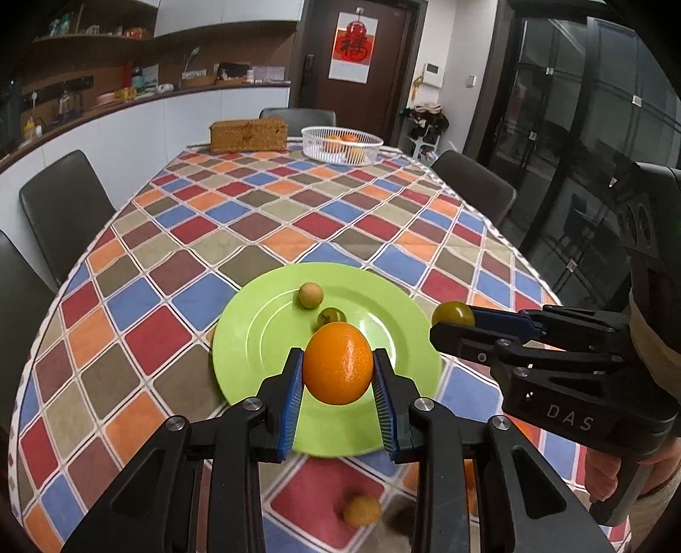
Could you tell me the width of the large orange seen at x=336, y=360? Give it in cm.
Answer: Somewhere near 3.1 cm.
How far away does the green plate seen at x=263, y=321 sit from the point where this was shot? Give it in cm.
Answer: It's about 25.7 cm away.
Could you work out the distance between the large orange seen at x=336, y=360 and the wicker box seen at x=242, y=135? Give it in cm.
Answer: My estimate is 82.3 cm.
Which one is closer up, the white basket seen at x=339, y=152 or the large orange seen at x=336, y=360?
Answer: The large orange is closer.
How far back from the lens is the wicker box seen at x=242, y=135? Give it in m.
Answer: Maybe 0.679 m.
